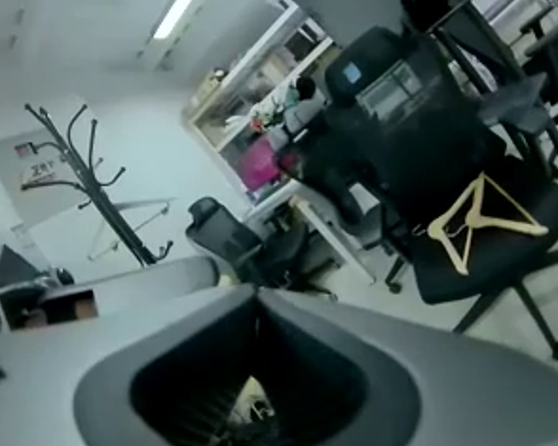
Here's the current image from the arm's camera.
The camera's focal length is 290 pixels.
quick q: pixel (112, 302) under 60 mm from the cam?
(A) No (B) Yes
(A) No
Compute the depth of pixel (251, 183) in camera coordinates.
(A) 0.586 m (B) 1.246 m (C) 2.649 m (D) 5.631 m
(C) 2.649 m
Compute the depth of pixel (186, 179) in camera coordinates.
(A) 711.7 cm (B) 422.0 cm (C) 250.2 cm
(C) 250.2 cm
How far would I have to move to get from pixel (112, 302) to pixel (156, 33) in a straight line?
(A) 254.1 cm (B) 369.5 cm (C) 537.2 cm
(A) 254.1 cm
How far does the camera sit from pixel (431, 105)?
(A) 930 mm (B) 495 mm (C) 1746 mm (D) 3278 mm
(A) 930 mm
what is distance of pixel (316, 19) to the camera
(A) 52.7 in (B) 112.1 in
(A) 52.7 in
